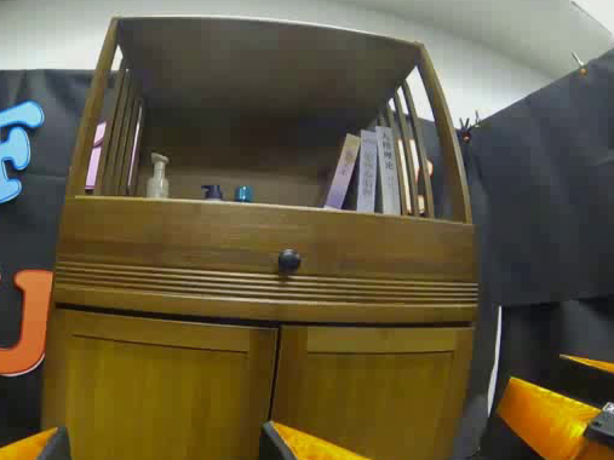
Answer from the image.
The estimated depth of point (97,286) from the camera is 37.6 cm.
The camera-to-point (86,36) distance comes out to 155.2 cm.
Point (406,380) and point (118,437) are 35.1 cm apart.
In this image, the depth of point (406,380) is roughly 43.8 cm.
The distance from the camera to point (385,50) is 70.6 cm.
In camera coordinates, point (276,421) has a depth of 39.0 cm.
